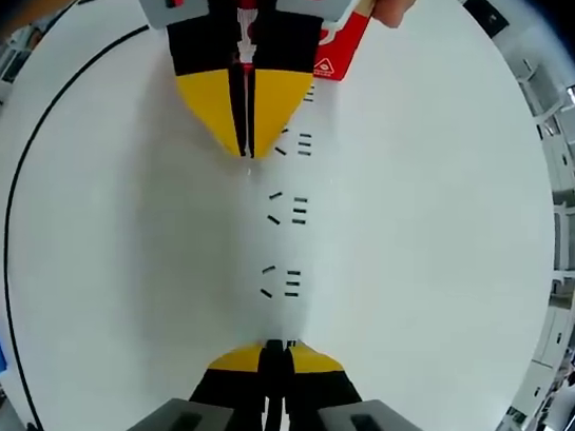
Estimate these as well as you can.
Which is nearest the camera out of point (408, 182) and point (211, 236)?
(A) point (211, 236)
(B) point (408, 182)
(A)
Which is nearest the camera out of point (419, 169) and point (250, 258)?
(A) point (250, 258)
(B) point (419, 169)
(A)
How much distance separates the camera from point (181, 117)?
(A) 12.7 cm
(B) 18.5 cm
(C) 26.9 cm
(D) 8.7 cm
(A)
how far away is point (355, 313) from the camera in this shot
(A) 12.7 cm
(B) 8.7 cm
(C) 26.7 cm
(D) 18.4 cm
(A)
